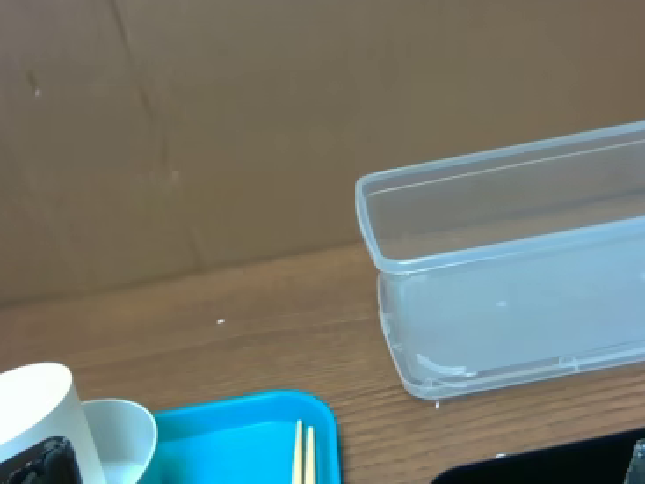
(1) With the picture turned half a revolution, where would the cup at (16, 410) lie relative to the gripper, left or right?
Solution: right
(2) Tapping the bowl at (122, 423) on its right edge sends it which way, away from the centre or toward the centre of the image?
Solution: away from the centre
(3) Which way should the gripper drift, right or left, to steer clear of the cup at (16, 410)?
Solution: right
